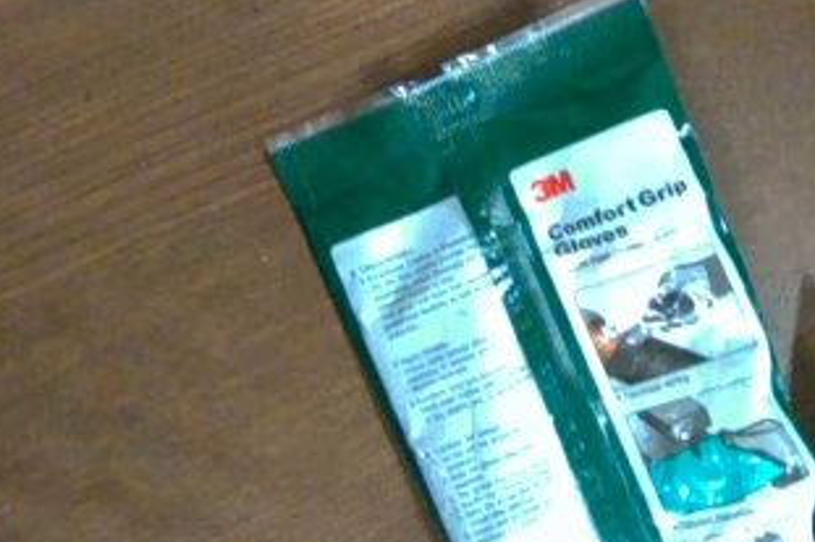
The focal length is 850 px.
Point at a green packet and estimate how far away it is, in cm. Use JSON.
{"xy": [501, 197], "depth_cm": 30.2}
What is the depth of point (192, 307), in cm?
31.0
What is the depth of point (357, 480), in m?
0.312
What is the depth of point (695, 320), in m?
0.297
